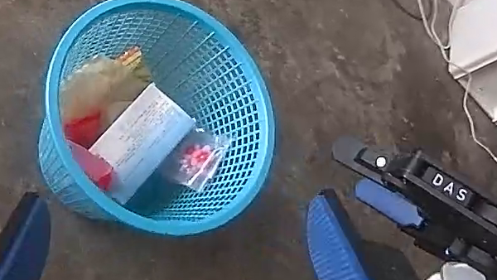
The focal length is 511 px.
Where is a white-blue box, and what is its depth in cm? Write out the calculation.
Pixel: (141, 133)
Edge pixels: (112, 170), (174, 102)
Size in pixels = √((174 − 112)² + (170 − 102)²) = 92 px
True size ≈ 10.8 cm
Depth = focal length × true size ÷ size in pixels = 511 × 10.8 ÷ 92 = 60.0 cm
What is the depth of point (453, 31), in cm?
126.5
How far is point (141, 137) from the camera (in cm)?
58.3
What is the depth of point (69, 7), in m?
0.742
